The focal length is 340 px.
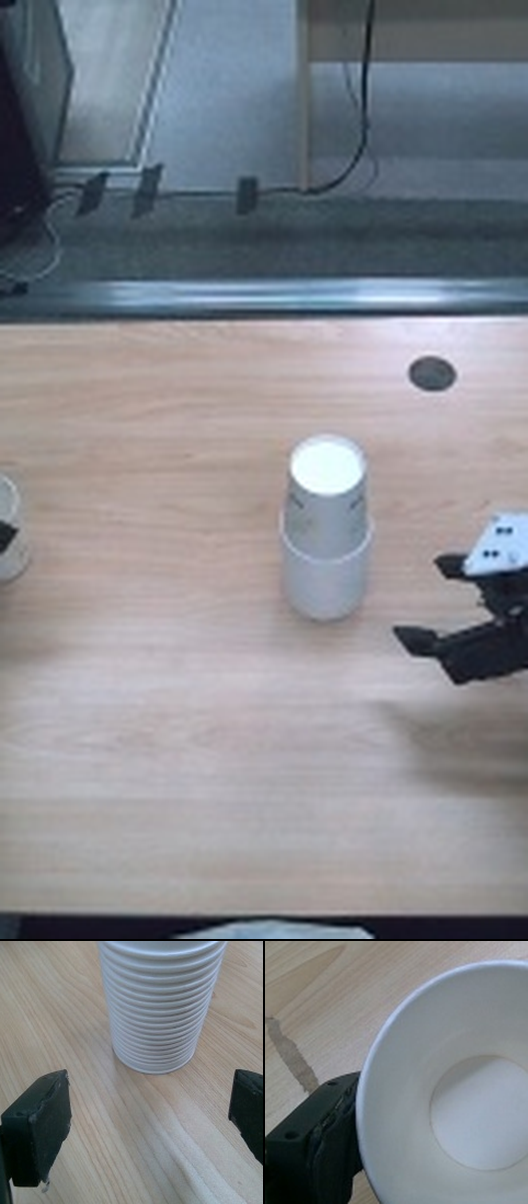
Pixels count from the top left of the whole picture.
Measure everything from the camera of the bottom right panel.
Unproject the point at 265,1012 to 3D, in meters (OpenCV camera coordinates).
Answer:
(-0.063, -0.030, 0.186)

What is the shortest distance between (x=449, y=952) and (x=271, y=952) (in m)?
0.090

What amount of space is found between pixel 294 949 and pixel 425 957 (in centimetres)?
6.7

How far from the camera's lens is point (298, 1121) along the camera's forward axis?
0.249 ft

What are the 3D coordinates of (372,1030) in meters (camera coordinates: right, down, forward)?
(-0.011, -0.020, 0.173)

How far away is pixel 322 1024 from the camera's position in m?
0.179

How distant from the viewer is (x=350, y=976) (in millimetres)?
179

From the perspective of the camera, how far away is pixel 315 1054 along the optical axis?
17.8 cm

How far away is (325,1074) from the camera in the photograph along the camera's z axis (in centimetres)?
17.6

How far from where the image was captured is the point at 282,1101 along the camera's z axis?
17.8cm

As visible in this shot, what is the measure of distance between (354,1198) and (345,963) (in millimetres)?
116

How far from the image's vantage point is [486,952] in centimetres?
16.7

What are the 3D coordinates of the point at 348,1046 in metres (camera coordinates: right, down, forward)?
(-0.022, -0.012, 0.175)

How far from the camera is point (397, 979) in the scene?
0.571 feet

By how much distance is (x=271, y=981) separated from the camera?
0.613ft

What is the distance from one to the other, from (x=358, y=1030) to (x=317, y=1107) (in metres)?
0.098

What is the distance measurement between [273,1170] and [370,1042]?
0.352 ft
